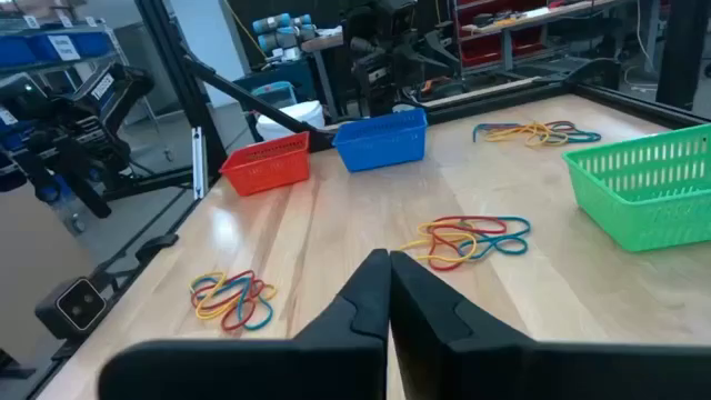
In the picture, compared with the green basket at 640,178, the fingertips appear lower.
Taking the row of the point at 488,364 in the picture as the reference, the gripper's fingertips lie above it.
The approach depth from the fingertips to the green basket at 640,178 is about 25 cm.
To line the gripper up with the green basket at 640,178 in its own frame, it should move 27 cm to the right and 5 cm down.
